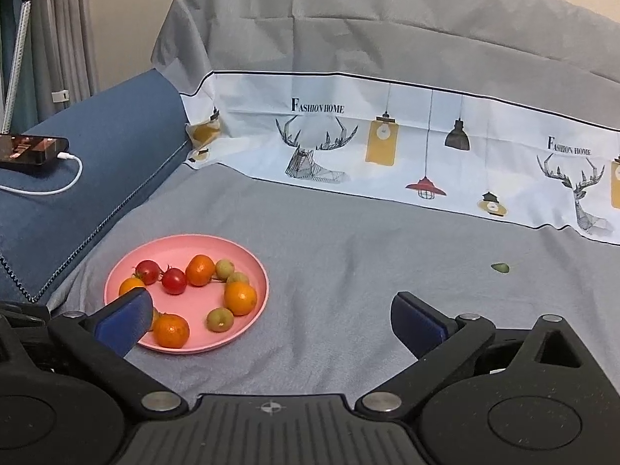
The small round fruit at <238, 297> measures 3.7 cm across.
The image puts the small round fruit at <238, 297> at a depth of 41.2 cm.
